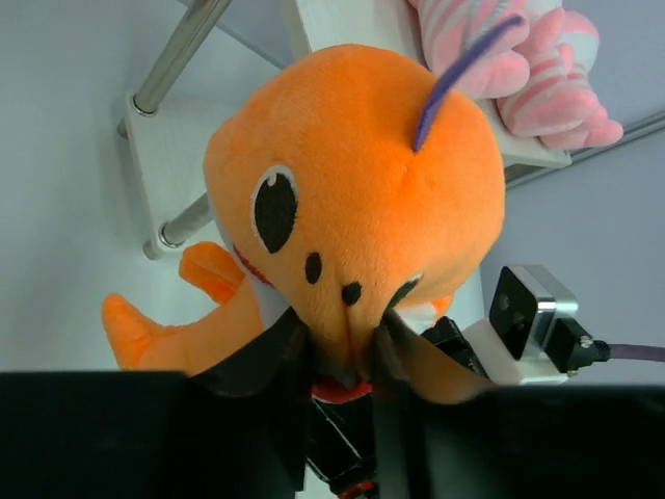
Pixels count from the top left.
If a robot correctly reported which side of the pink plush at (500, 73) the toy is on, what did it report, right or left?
left

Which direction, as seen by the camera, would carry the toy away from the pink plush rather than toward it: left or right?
left

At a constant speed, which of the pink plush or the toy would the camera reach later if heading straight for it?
the pink plush

